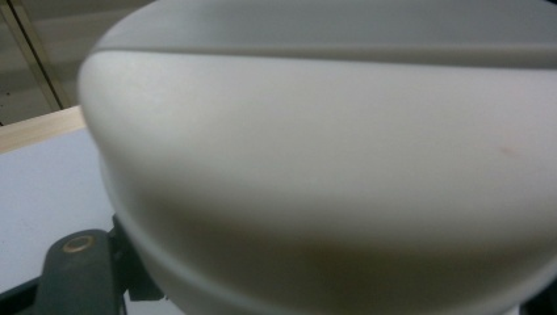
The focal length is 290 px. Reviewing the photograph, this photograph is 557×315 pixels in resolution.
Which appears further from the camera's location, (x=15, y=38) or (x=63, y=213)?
(x=15, y=38)

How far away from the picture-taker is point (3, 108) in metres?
1.021

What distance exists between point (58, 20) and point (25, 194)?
1221 millimetres

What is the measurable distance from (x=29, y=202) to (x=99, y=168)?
0.137 feet

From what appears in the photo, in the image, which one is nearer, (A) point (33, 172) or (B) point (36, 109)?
(A) point (33, 172)

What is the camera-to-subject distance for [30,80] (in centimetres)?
105.4

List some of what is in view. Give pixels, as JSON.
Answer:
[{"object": "lid", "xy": [315, 163]}]

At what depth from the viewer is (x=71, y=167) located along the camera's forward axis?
0.650ft

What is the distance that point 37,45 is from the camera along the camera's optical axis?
1.030 metres

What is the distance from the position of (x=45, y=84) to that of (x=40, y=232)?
1.251 m

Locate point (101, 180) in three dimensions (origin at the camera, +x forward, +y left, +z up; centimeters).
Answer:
(18.9, 11.8, -1.5)

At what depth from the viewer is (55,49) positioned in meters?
1.077

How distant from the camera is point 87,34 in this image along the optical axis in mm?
1132

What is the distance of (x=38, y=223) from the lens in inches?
6.24

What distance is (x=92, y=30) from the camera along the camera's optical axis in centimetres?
114.2

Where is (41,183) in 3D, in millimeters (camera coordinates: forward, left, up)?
(185, 155, -16)

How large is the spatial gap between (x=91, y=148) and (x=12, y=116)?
119.5 cm
